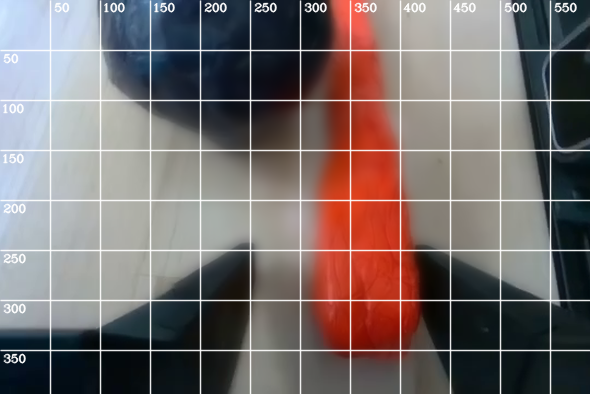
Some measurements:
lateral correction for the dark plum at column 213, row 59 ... left
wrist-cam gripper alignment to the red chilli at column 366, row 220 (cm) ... right: 0.5; up: 1.8
